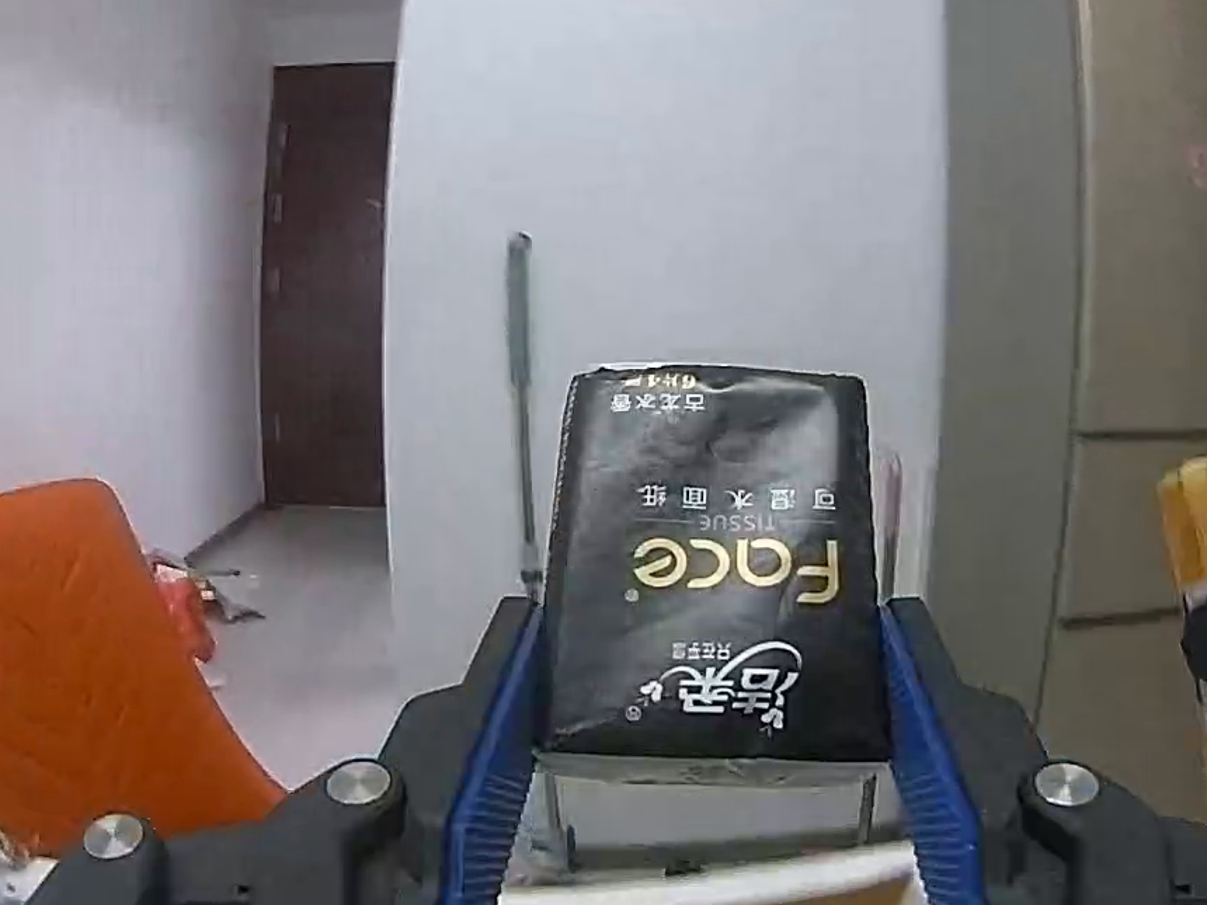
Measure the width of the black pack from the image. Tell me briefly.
From the image, the width of the black pack is estimated at 4.4 centimetres.
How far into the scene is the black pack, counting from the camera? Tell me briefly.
The distance between the lens and the black pack is 11.9 centimetres.
